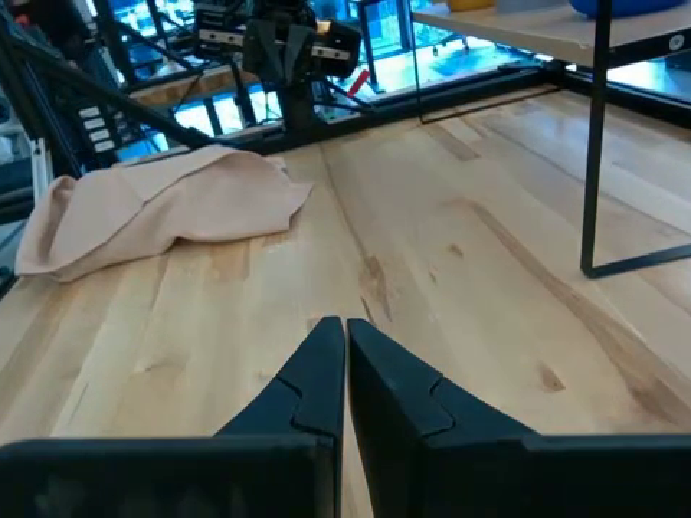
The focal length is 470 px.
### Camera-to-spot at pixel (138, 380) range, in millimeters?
320 millimeters

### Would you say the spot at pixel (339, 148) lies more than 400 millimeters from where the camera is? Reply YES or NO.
YES

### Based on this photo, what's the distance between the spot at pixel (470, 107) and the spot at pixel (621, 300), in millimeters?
453 millimeters

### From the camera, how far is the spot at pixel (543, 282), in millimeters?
332 millimeters

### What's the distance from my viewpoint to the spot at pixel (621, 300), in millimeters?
304 millimeters

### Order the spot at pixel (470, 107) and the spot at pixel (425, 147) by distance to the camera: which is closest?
The spot at pixel (425, 147)

